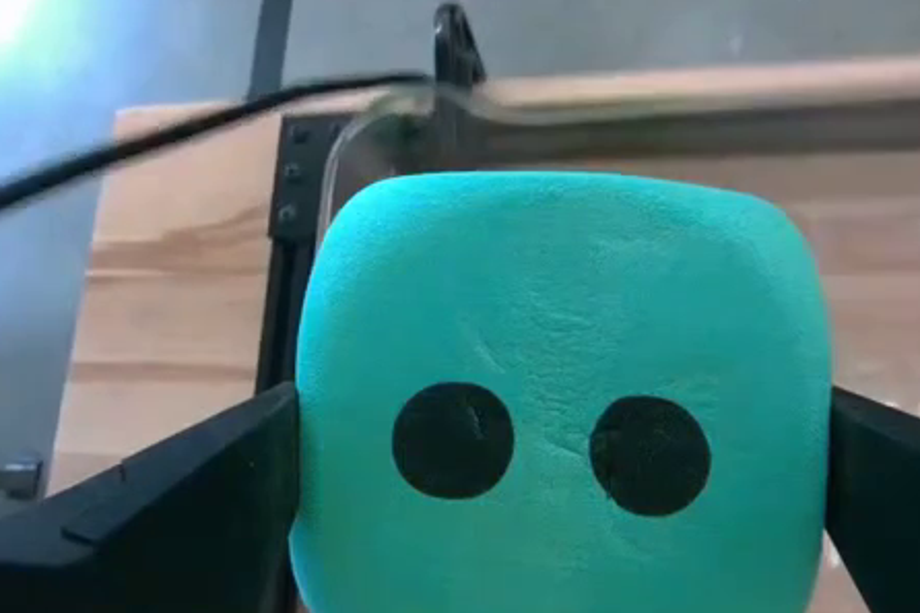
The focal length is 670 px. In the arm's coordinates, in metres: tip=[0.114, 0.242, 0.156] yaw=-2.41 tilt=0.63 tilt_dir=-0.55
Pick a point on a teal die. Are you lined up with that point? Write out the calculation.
Teal die: at (549, 386)
Going straight down, the gripper lands at: (556, 405)
Error right in the picture ≈ 0.002 m
Error up in the picture ≈ 0.001 m
Picture right, in the arm's axes = (cos(yaw), sin(yaw)) = (cos(-2.41), sin(-2.41)) = (-0.744, -0.668)
Picture up, in the arm's axes = (-sin(yaw), cos(yaw)) = (0.668, -0.744)
Move = error right × picture right + error up × picture up = 0.002 × (-0.744, -0.668) + 0.001 × (0.668, -0.744) = (-0.001, -0.002) m
Goal = tip + move = (0.114, 0.242) + (-0.001, -0.002) = (0.113, 0.240) m
Length of the move = √((-0.001)² + (-0.002)²) = 0.002 m
Lined up (within 0.02 m)? 0.002 < 0.02, so yes
